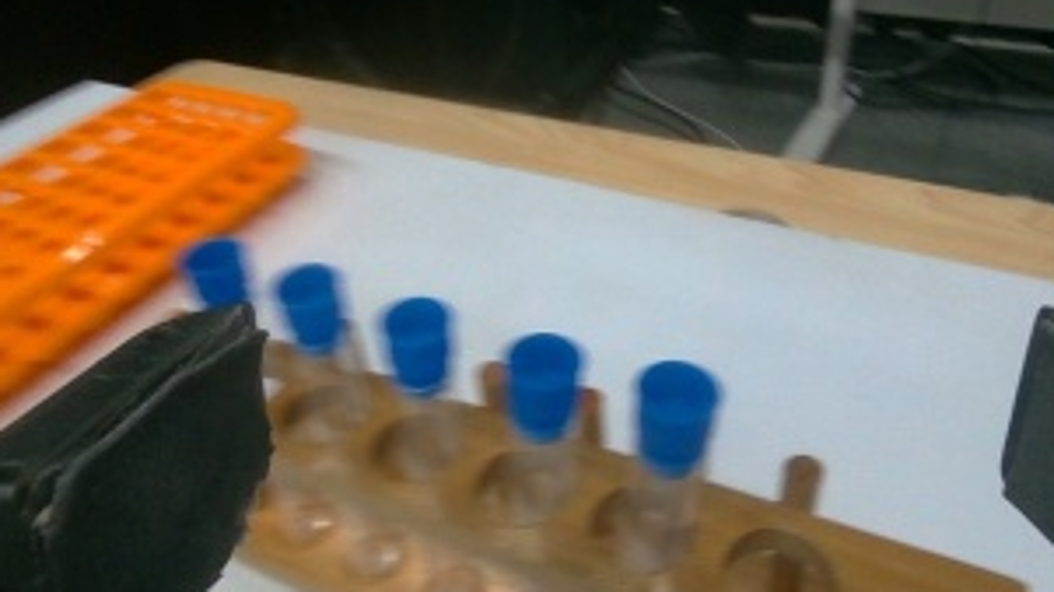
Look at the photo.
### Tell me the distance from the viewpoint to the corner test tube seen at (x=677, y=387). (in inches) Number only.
5.7

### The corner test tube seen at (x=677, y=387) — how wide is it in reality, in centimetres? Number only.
1.3

